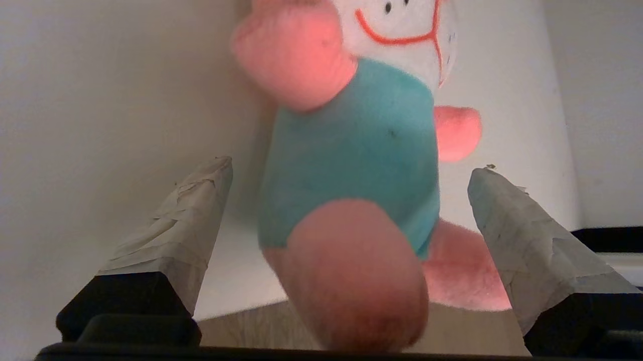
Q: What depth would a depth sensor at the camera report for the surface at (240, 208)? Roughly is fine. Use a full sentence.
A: The photo places the surface at (240, 208) at a depth of 0.16 m.
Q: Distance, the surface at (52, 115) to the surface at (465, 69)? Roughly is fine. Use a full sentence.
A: The surface at (52, 115) and the surface at (465, 69) are 0.34 m apart.
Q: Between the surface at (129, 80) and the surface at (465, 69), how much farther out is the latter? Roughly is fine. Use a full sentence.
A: Behind the surface at (129, 80), at a greater camera distance, sits the surface at (465, 69), by 0.19 m.
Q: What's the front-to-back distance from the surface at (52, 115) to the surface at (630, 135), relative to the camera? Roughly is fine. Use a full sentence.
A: From the camera, the surface at (630, 135) is more distant than the surface at (52, 115) by 0.25 m.
